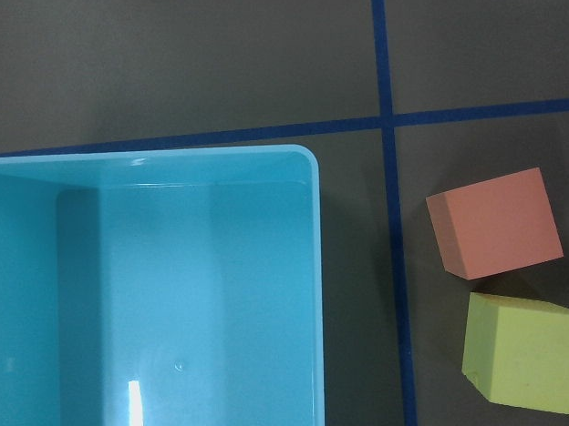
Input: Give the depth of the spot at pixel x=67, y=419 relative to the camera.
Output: 36.7 centimeters.
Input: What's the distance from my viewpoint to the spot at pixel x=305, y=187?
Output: 35.0 centimeters.
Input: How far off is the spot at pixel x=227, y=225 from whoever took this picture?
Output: 35.6 centimeters.
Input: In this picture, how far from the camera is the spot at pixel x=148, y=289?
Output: 36.2 centimeters.
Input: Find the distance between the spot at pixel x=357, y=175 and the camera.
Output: 34.8 centimeters.
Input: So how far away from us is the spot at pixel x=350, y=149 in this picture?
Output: 34.9 centimeters.
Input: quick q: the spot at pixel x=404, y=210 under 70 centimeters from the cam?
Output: Yes.
